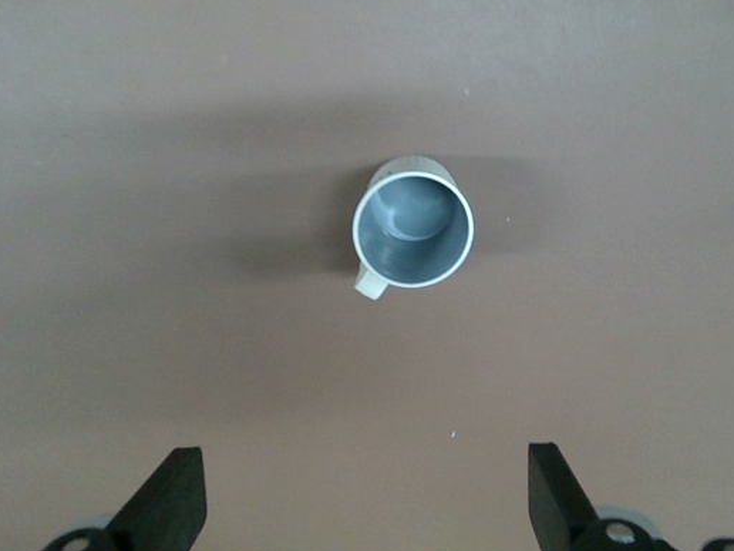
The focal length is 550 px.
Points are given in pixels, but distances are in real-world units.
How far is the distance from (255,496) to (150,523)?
50.8cm

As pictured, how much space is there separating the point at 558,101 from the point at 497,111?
0.049 m

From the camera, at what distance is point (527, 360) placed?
50.9 cm

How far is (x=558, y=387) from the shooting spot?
516mm

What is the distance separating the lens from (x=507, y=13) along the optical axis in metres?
0.401

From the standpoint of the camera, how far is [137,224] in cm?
49.1

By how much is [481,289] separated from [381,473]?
0.735 ft

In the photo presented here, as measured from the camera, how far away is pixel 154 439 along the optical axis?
57.5 centimetres

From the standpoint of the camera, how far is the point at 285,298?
506mm

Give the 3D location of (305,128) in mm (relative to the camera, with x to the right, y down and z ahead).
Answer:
(-50, -119, 447)

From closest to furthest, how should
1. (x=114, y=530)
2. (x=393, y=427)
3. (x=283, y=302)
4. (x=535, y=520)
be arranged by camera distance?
1. (x=114, y=530)
2. (x=535, y=520)
3. (x=283, y=302)
4. (x=393, y=427)

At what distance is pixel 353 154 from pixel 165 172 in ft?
0.524

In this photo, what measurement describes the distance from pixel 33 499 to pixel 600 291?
2.039 ft

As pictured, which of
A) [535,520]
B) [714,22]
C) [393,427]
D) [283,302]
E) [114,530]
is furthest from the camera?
[393,427]

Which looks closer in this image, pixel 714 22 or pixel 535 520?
pixel 535 520

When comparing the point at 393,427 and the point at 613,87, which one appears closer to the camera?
the point at 613,87

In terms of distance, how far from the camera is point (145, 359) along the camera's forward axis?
54.1cm

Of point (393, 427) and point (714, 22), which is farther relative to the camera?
point (393, 427)

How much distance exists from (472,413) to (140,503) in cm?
44.5

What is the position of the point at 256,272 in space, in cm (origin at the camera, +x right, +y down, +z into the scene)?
(-9.7, -0.3, 49.8)

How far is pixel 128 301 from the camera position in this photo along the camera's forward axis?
519 mm

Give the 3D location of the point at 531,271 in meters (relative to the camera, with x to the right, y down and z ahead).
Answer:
(0.145, -0.004, 0.476)

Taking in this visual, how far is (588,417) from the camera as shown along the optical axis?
1.727 ft
